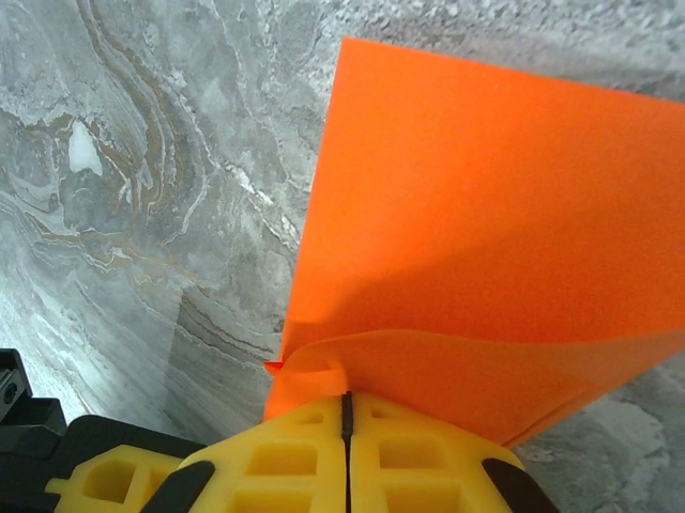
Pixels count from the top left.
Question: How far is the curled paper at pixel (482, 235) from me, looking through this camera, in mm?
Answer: About 70 millimeters.

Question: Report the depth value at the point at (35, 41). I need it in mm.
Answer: About 145 millimeters.

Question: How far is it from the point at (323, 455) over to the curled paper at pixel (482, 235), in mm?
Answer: About 44 millimeters.

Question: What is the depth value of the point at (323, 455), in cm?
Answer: About 6.5 centimeters.

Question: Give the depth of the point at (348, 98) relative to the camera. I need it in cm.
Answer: About 8.2 centimeters.

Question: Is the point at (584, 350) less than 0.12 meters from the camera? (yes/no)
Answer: Yes.

